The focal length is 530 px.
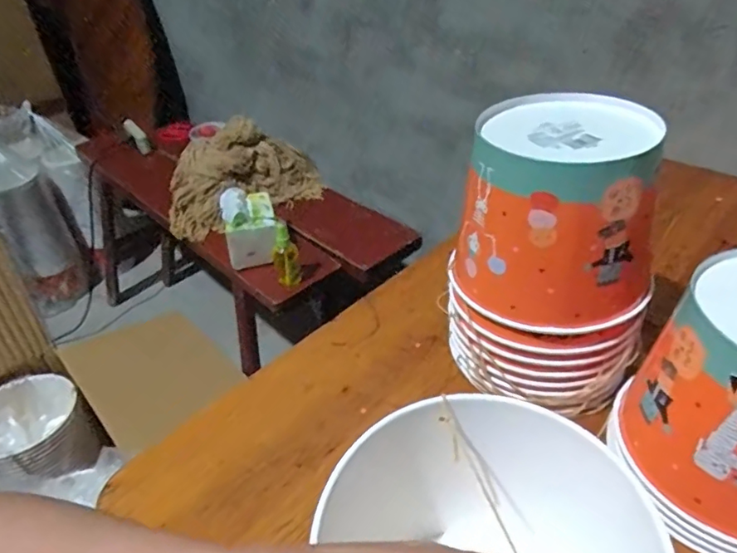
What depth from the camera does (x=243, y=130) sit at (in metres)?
1.144

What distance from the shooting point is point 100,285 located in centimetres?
166.1

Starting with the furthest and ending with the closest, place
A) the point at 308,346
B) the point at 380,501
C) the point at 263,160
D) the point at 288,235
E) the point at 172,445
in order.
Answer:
the point at 263,160, the point at 288,235, the point at 308,346, the point at 172,445, the point at 380,501

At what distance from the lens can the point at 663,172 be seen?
29.30 inches

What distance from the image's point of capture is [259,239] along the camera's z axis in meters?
0.963

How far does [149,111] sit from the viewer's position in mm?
1657

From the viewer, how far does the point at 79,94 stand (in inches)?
56.33

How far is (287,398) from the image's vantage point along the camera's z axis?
492 mm

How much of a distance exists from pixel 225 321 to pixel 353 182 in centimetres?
77.7

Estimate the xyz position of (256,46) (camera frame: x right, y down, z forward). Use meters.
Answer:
(-0.282, -0.574, 1.329)

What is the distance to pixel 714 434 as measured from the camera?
325 mm

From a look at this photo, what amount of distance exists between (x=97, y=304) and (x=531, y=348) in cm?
157.2

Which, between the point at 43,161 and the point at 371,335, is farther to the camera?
the point at 43,161

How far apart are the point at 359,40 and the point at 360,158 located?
28.5cm

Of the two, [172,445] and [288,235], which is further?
[288,235]

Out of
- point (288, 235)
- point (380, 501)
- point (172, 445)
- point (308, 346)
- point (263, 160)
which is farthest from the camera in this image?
point (263, 160)

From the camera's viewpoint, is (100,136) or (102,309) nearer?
(100,136)

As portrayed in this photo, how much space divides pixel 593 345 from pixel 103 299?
158.4cm

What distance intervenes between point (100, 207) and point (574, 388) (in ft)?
4.903

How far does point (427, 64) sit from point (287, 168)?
0.374m

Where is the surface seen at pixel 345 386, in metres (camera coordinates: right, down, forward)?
(-0.022, 0.105, 0.508)

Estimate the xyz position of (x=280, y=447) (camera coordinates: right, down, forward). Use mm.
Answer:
(-76, 148, 458)

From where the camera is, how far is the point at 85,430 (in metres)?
0.823
